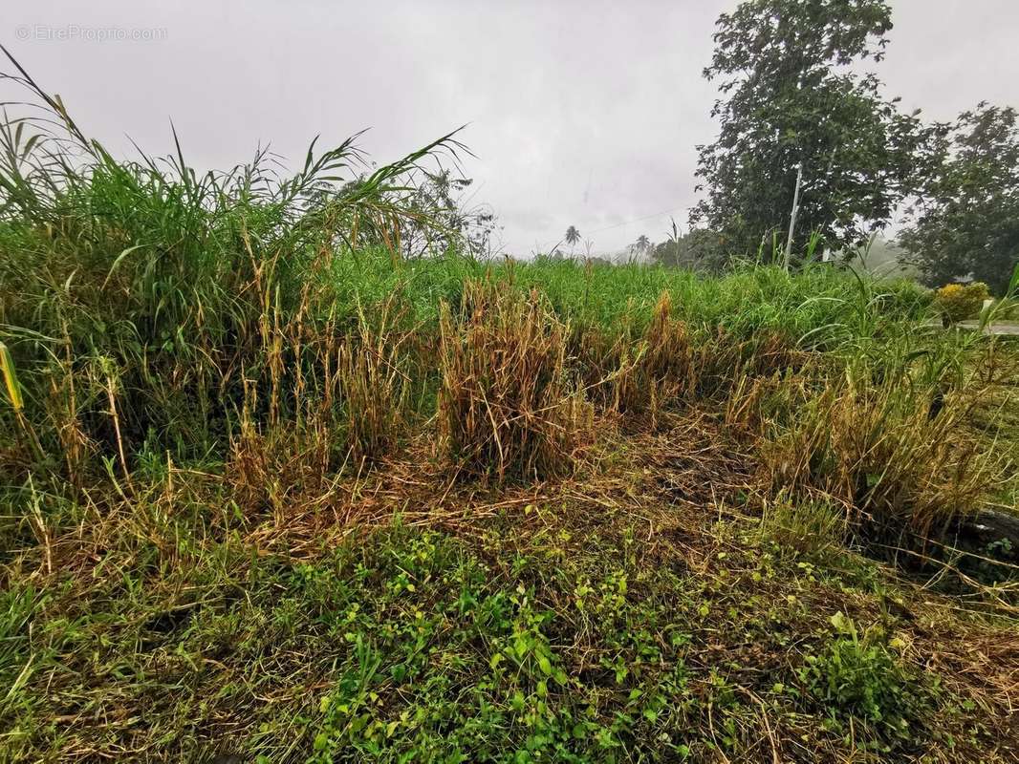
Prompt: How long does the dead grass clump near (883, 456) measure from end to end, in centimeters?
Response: 132.9 centimeters

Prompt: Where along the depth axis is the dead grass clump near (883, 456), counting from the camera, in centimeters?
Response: 266.3 centimeters

